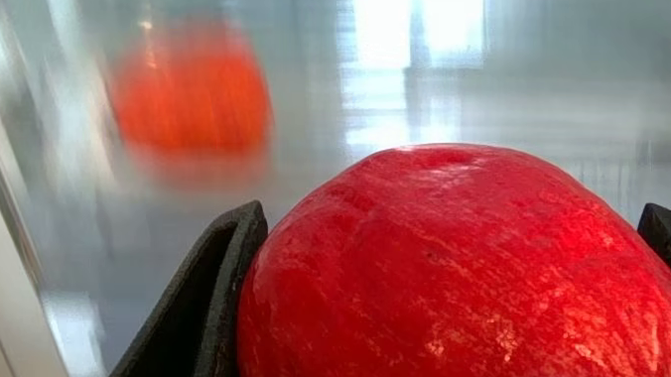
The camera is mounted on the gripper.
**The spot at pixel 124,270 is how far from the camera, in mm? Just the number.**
486

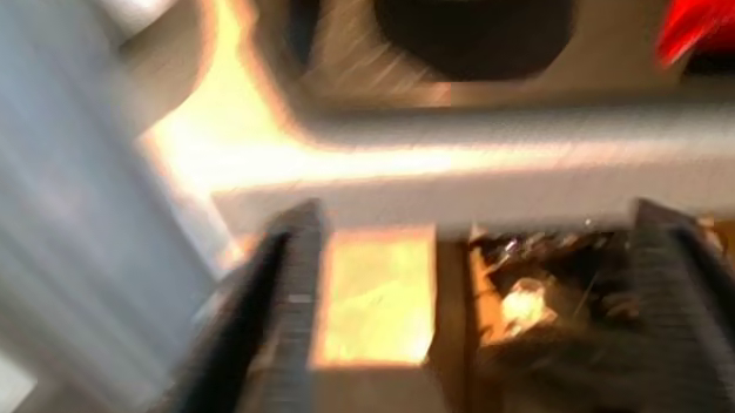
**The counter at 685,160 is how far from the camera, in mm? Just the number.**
280

